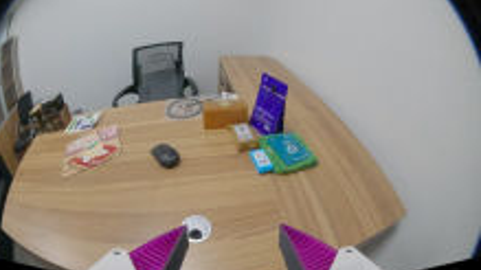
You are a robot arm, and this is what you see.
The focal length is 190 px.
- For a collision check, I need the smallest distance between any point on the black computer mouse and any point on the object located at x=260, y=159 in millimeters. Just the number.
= 209
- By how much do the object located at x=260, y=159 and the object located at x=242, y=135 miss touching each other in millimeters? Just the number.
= 27
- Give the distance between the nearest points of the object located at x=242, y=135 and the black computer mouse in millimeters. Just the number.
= 175
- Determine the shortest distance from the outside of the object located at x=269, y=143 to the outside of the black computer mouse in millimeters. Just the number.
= 248
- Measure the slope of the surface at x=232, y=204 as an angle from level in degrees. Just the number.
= 0
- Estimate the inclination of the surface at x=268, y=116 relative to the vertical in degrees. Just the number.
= 11
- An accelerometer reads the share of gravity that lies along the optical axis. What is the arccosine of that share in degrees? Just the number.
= 52
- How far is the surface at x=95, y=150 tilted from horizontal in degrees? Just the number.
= 1
